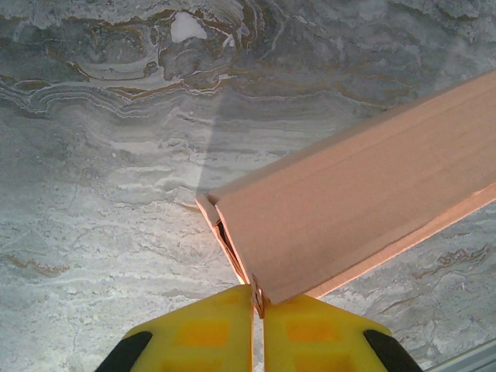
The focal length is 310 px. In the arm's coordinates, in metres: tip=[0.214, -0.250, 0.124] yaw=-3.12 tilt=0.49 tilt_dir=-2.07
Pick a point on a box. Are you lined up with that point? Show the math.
Box: pixel (300, 226)
Where the gripper would land: (213, 235)
Gap right in the picture ≈ 0.016 m
Gap up in the picture ≈ 0.022 m
Picture right, in the arm's axes = (cos(yaw), sin(yaw)) = (cos(-3.12), sin(-3.12)) = (-1.000, -0.022)
Picture up, in the arm's axes = (-sin(yaw), cos(yaw)) = (0.022, -1.000)
Move = gap right * picture right + gap up * picture up = 0.016 * (-1.000, -0.022) + 0.022 * (0.022, -1.000) = (-0.016, -0.022) m
New position = tip + move = (0.214, -0.250) + (-0.016, -0.022) = (0.198, -0.272) m
Length of the move = sqrt((-0.016)^2 + (-0.022)^2) = 0.027 m
Lined up (within 0.02 m)? 0.027 >= 0.02, so no
